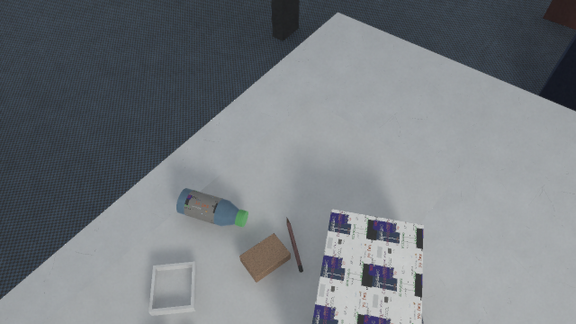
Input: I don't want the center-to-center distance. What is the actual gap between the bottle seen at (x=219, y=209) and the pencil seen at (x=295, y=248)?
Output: 7.1cm
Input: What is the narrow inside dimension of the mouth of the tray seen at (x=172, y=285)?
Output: 6.0cm
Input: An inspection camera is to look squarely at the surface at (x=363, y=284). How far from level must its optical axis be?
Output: 90 degrees
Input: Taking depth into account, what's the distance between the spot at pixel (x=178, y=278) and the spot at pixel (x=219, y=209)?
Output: 13.3cm
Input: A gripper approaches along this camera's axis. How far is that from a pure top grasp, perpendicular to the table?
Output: 37 degrees
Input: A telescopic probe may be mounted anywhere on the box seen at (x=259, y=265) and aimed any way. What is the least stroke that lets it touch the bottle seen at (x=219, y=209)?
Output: 4.3cm
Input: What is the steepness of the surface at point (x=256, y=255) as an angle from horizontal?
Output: 0 degrees
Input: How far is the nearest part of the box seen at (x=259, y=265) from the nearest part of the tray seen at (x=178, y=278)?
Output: 7.5cm
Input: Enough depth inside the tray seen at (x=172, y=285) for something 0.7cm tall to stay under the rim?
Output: Yes
